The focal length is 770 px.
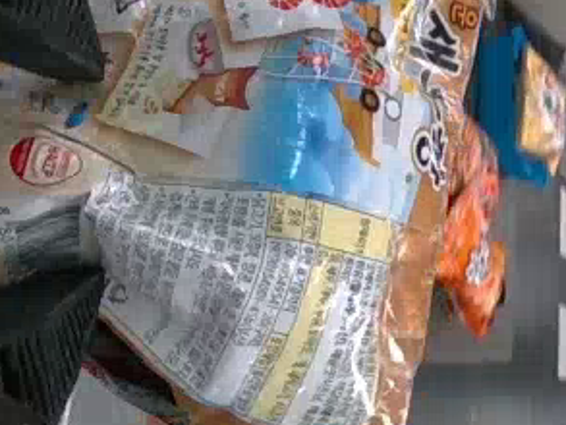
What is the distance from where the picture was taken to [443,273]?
3.612 feet

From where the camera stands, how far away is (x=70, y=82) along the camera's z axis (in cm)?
16.3

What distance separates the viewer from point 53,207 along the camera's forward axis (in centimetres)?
15.6

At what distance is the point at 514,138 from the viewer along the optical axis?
132.4 cm

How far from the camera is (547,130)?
4.433ft

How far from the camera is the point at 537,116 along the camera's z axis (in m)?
1.328

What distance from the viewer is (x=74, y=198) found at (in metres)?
0.156

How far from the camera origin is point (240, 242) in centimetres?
14.7
